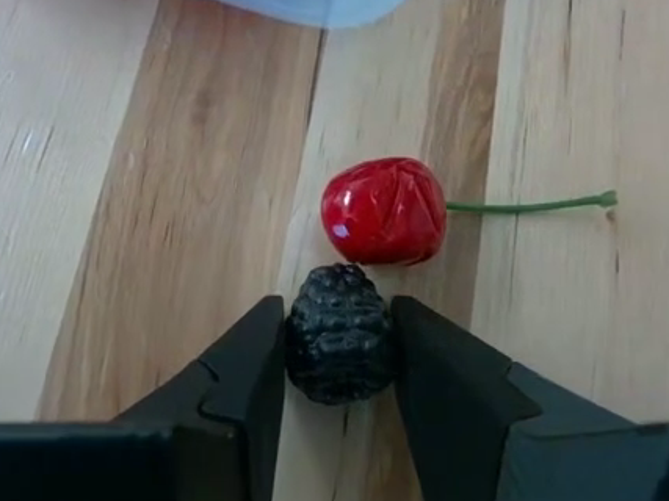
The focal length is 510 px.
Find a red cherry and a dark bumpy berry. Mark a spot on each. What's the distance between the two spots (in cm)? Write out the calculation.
Red cherry: pixel (381, 204), depth ≈ 9.9 cm
Dark bumpy berry: pixel (339, 329), depth ≈ 9.6 cm
Offset in the image plane ≈ 2.5 cm
Depth offset = 9.9 − 9.6 = 0.3 cm
Total distance = √(offset in the image plane² + depth offset²) = √(2.5² + 0.3²) = 2.5 cm
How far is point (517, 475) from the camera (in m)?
0.06
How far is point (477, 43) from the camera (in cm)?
13.0
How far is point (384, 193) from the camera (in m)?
0.10
